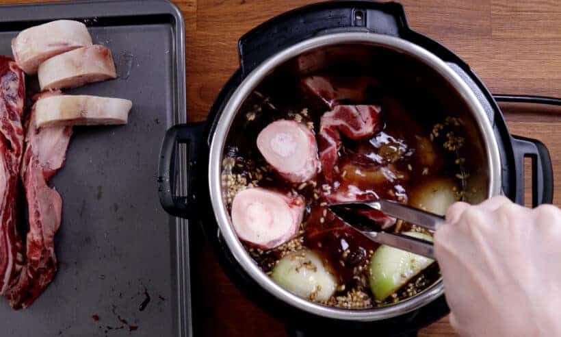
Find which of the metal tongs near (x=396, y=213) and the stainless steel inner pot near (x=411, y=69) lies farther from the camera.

The stainless steel inner pot

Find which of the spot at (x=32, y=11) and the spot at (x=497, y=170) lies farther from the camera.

The spot at (x=32, y=11)

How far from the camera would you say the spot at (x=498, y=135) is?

63.0 cm

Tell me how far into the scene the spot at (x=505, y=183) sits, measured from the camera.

62.8 cm

